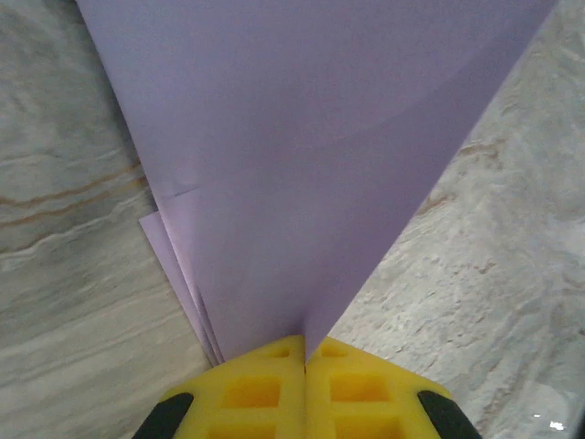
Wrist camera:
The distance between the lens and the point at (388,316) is 4.7 in.
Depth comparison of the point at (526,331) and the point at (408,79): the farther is the point at (526,331).
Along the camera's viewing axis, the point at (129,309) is 2.9 in out.
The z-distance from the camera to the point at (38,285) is 2.5 in.
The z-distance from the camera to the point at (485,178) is 5.9 in.
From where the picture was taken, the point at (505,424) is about 6.7 in away.
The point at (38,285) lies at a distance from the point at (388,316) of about 3.8 in.
